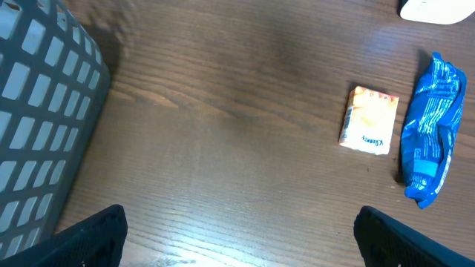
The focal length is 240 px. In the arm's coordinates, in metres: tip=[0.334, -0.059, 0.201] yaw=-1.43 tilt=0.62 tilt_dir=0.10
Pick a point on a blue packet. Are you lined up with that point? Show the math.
Blue packet: pixel (434, 113)
Spot straight below the gripper: (232, 188)
Offset right in the picture ≈ 0.252 m
Offset up in the picture ≈ 0.097 m
Picture right, in the arm's axes = (cos(yaw), sin(yaw)) = (cos(-1.43), sin(-1.43)) = (0.140, -0.990)
Picture up, in the arm's axes = (-sin(yaw), cos(yaw)) = (0.990, 0.140)
Move = offset right × picture right + offset up × picture up = 0.252 × (0.140, -0.990) + 0.097 × (0.990, 0.140) = (0.131, -0.236) m
Target = tip + move = (0.334, -0.059) + (0.131, -0.236) = (0.465, -0.295) m
Length of the move = √(0.131² + (-0.236)²) = 0.270 m
Lined up (within 0.02 m)? 0.270 ≥ 0.02, so no
